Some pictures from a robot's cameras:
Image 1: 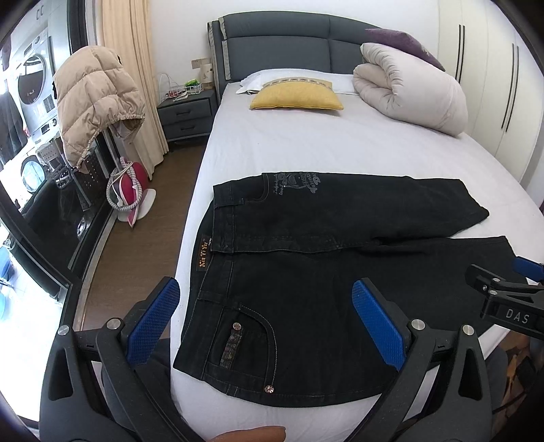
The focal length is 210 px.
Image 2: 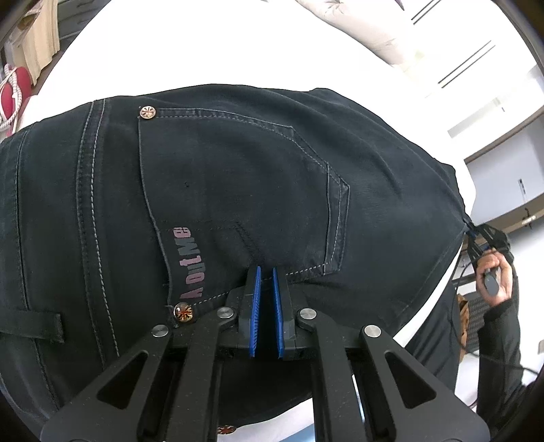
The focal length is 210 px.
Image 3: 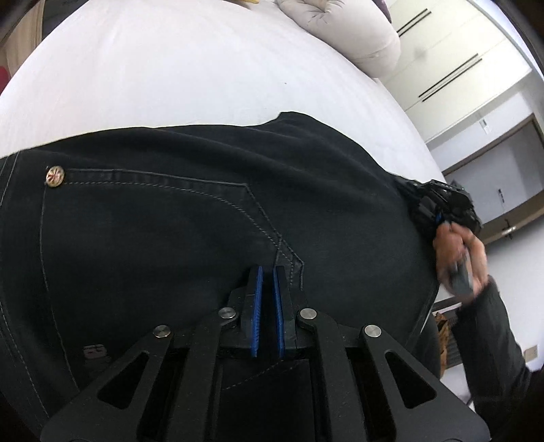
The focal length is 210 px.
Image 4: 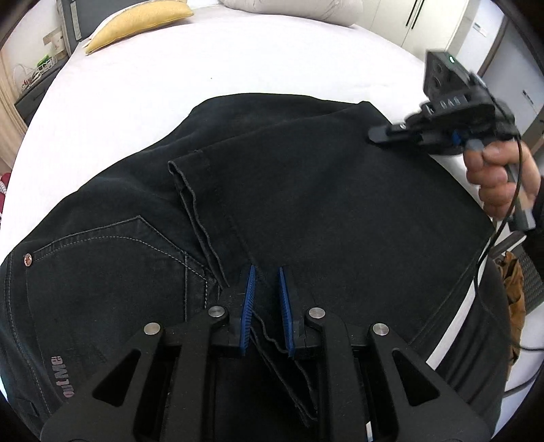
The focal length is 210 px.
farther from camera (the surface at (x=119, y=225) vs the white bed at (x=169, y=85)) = white bed at (x=169, y=85)
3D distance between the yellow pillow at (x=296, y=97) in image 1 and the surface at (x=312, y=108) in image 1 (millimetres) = 91
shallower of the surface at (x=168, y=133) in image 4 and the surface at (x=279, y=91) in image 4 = surface at (x=168, y=133) in image 4
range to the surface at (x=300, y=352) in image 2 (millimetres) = 66
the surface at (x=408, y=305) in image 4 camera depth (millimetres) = 156
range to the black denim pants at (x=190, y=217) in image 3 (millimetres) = 120
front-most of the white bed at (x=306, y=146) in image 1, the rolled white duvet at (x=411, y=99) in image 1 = white bed
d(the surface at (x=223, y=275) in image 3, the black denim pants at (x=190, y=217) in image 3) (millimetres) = 39
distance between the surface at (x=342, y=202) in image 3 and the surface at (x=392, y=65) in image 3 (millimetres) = 1070
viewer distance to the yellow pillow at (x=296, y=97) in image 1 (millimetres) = 852
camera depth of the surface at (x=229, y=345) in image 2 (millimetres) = 64
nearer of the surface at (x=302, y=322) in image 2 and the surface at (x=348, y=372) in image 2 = surface at (x=348, y=372) in image 2
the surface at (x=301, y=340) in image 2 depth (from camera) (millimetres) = 69
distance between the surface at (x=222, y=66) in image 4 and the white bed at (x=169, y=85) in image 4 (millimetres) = 109
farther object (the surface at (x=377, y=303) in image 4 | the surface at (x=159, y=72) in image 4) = surface at (x=159, y=72) in image 4
